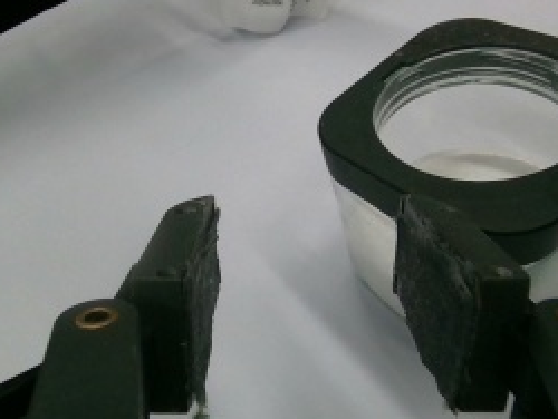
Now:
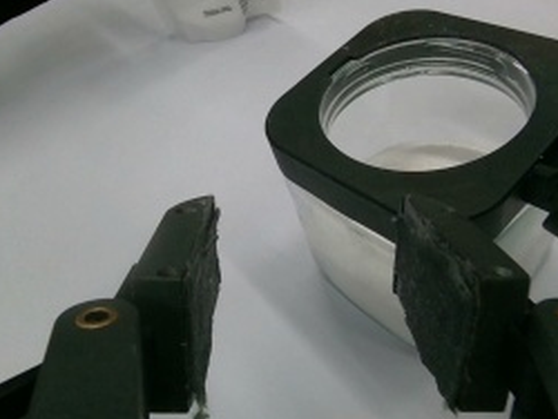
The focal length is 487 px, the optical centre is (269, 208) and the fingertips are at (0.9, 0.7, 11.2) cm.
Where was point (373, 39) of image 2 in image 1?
[427, 46]
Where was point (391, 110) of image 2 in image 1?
[439, 117]
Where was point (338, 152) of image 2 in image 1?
[391, 156]
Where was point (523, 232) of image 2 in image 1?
out of view
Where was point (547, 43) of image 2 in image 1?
out of view
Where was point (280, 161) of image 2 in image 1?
[329, 163]
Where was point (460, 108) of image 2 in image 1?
[512, 118]
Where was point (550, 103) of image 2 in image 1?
out of view
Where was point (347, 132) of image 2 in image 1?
[396, 137]
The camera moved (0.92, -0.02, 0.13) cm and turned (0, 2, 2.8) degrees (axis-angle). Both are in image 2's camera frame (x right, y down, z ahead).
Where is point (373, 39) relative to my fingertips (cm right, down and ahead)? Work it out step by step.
Match in image 1: (427, 46)
Lens distortion: small
Without the rotation = (427, 46) rotated by (0, -2, -2.8) degrees = (400, 41)
Shift in x = 400 - 373 = 27 px
Pixels from centre = 400 - 269 = 131 px
Depth = (focal length * move right - pixels from centre * move ahead) / shift = (487 * 0.92 - 131 * 0.13) / 27 = (448.04 - 17.03) / 27 = 431.01 / 27 = 16.0 cm
Right of the camera = (x - centre x) * depth / focal length = (373 - 269) * 16.0 / 487 = 3.4 cm
Down from the camera = (y - centre y) * depth / focal length = (39 - 208) * 16.0 / 487 = -5.6 cm
From the fingertips = (right, down, depth) - fingertips = (3.4, -5.6, 16.0) - (0.9, 0.7, 11.2) = (2.5, -6.3, 4.8) cm
Between the fingers? no
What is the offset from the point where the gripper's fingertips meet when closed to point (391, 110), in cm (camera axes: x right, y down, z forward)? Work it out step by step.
Match in image 1: (439, 117)
Lens distortion: small
Without the rotation = (439, 117) rotated by (0, -2, -2.8) degrees = (416, 110)
Shift in x = 416 - 391 = 25 px
Pixels from centre = 416 - 269 = 147 px
Depth = (focal length * move right - pixels from centre * move ahead) / shift = (487 * 0.92 - 147 * 0.13) / 25 = (448.04 - 19.11) / 25 = 428.93 / 25 = 17.2 cm
Right of the camera = (x - centre x) * depth / focal length = (391 - 269) * 17.2 / 487 = 4.3 cm
Down from the camera = (y - centre y) * depth / focal length = (110 - 208) * 17.2 / 487 = -3.5 cm
From the fingertips = (right, down, depth) - fingertips = (4.3, -3.5, 17.2) - (0.9, 0.7, 11.2) = (3.4, -4.2, 6.0) cm
Between the fingers? no
